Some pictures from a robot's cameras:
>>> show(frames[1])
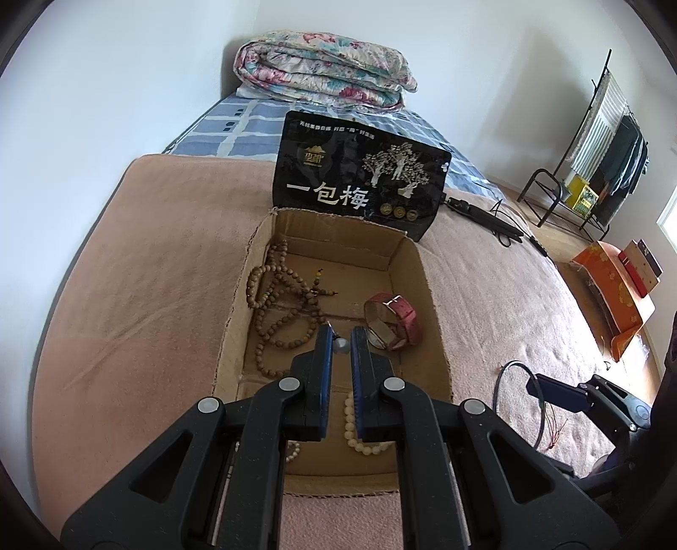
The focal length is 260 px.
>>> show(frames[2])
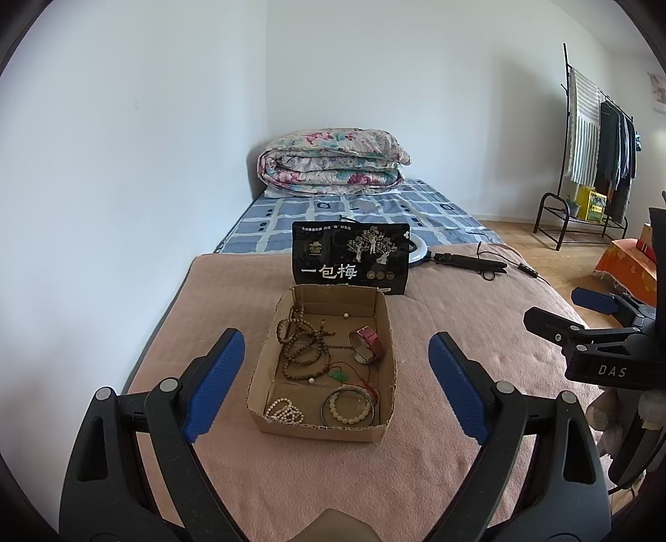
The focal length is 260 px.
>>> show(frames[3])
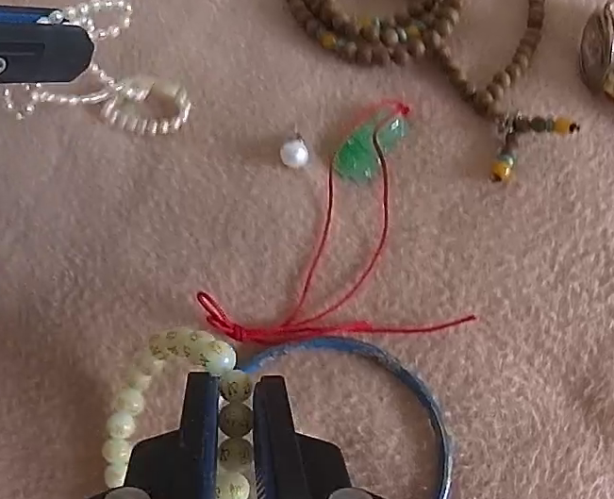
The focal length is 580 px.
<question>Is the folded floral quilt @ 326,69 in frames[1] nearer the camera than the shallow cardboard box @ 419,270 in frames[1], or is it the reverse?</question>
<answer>The shallow cardboard box.</answer>
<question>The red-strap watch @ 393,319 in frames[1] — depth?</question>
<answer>Roughly 230mm.</answer>
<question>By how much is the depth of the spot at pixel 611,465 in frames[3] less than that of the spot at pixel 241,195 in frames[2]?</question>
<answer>908mm.</answer>
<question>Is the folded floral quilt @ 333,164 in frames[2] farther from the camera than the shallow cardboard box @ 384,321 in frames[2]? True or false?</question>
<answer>True.</answer>
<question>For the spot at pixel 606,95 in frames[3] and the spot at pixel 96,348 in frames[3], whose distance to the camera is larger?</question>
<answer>The spot at pixel 606,95 in frames[3].</answer>
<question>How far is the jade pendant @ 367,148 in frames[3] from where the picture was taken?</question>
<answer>Roughly 191mm.</answer>
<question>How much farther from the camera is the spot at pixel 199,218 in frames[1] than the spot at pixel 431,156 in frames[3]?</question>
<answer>130mm.</answer>
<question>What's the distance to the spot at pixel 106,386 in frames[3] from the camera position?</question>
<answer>Roughly 159mm.</answer>
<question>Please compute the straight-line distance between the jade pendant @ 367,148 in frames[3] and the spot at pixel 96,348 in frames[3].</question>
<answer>Roughly 108mm.</answer>
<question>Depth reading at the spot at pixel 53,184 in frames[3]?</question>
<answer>Roughly 190mm.</answer>
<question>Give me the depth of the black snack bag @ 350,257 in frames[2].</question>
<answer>Roughly 516mm.</answer>
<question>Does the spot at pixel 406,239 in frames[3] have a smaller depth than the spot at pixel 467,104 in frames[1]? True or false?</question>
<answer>True.</answer>
